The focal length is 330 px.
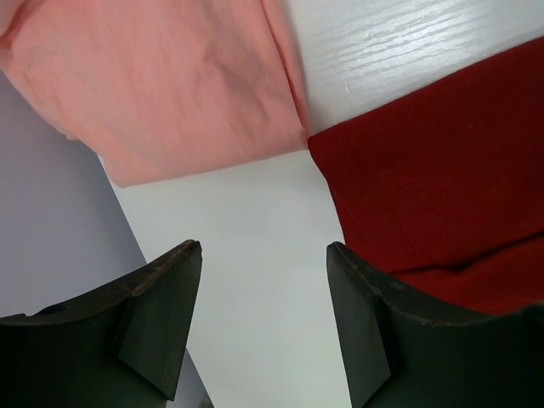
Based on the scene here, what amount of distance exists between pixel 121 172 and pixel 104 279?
0.15 metres

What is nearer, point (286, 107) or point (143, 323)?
point (143, 323)

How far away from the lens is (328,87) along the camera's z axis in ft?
0.62

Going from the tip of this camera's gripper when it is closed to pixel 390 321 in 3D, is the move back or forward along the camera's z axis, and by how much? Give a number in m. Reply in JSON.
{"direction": "back", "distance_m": 0.080}

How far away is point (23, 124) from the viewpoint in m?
0.31

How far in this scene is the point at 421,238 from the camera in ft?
0.63

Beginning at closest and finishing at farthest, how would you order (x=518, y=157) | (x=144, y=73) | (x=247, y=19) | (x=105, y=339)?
(x=105, y=339) → (x=518, y=157) → (x=247, y=19) → (x=144, y=73)

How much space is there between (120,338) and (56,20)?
0.24 m

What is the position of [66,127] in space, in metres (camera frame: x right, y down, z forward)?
(-0.179, -0.070, 0.284)

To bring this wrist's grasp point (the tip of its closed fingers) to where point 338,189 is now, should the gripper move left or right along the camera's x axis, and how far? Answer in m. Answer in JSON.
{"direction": "right", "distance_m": 0.045}

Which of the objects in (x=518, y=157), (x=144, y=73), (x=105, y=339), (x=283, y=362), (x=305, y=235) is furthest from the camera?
(x=283, y=362)

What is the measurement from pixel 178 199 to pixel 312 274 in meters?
0.14

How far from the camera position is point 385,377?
0.07 meters

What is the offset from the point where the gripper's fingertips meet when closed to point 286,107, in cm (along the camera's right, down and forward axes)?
(1.2, -7.4, 3.9)

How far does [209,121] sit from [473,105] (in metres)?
0.14

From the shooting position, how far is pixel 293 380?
1.088 ft

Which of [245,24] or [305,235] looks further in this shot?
[305,235]

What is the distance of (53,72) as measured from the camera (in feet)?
0.81

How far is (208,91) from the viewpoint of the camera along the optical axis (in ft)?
0.62

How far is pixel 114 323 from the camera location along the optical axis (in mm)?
75

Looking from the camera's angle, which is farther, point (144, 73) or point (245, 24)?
point (144, 73)

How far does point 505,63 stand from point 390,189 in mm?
77

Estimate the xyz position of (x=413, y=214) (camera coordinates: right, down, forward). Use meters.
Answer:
(0.079, 0.003, 0.188)

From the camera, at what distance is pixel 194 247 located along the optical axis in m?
0.14

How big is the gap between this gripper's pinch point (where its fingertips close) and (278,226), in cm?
10.5

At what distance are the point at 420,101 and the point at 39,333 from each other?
17.1 cm

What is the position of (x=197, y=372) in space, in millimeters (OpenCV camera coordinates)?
(-110, 235, 473)
